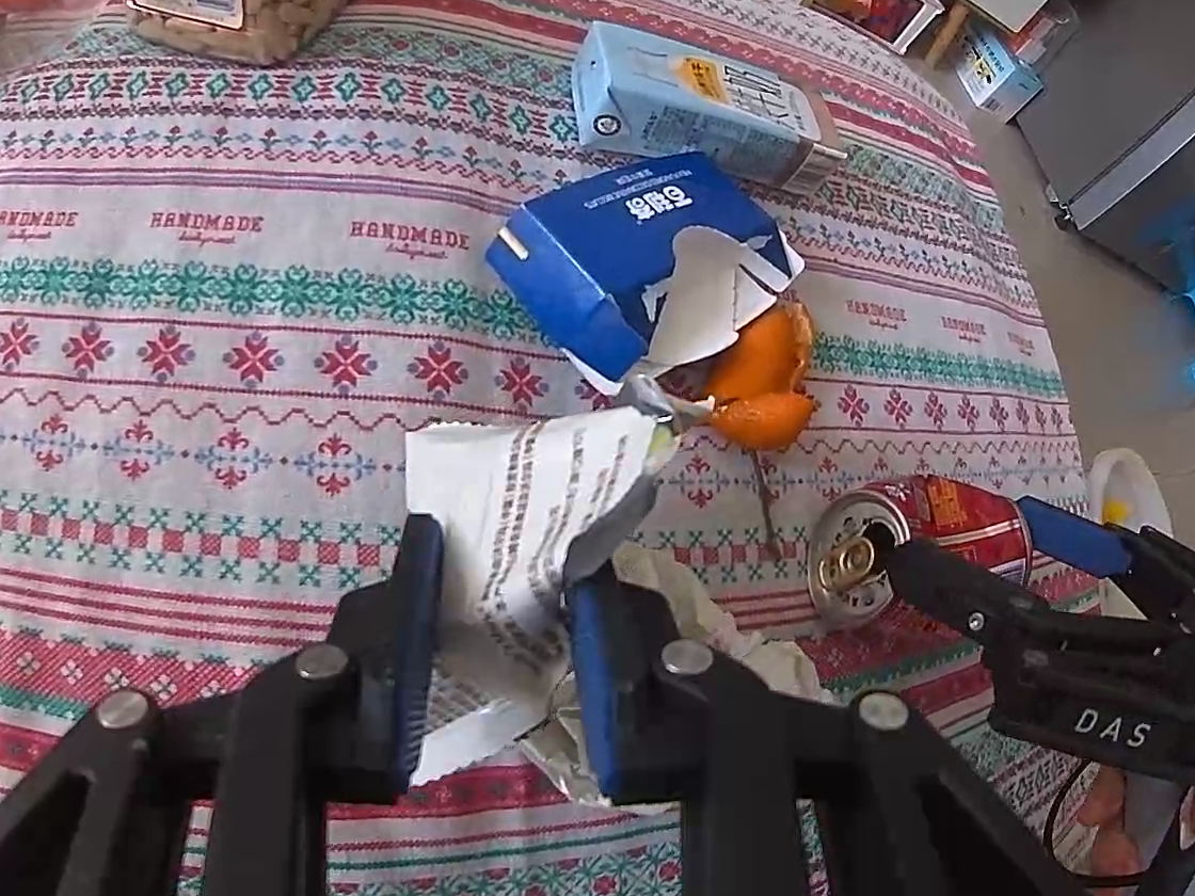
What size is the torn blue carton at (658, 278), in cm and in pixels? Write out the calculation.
Actual size ~ 7.6 cm
Edges: (582, 179), (716, 352)
Size in pixels = sqrt((716 - 582)**2 + (352 - 179)**2) = 219 px
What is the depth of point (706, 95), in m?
0.24
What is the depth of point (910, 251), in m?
0.30
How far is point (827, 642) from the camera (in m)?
0.20
